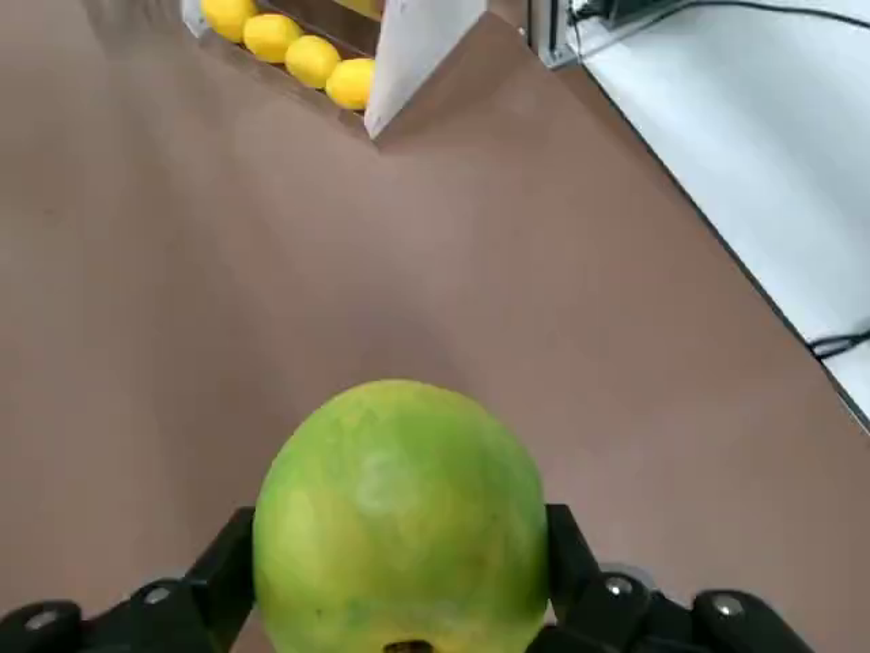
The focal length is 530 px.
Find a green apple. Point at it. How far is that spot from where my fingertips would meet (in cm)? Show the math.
Where the fingertips would meet: pixel (408, 513), depth ≈ 15.6 cm
Green apple: pixel (400, 523), depth ≈ 10.8 cm
Ahead = object depth − fingertip depth = 10.8 − 15.6 = -4.8 cm
Right of the fingertips ≈ 0.1 cm
Down from the fingertips ≈ -1.5 cm
Straight-line distance = √(ahead² + right² + down²) = √((-4.8)² + 0.1² + (-1.5)²) = 5.0 cm
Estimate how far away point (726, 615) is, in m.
0.089
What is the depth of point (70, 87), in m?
0.758
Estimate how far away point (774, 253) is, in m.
0.511
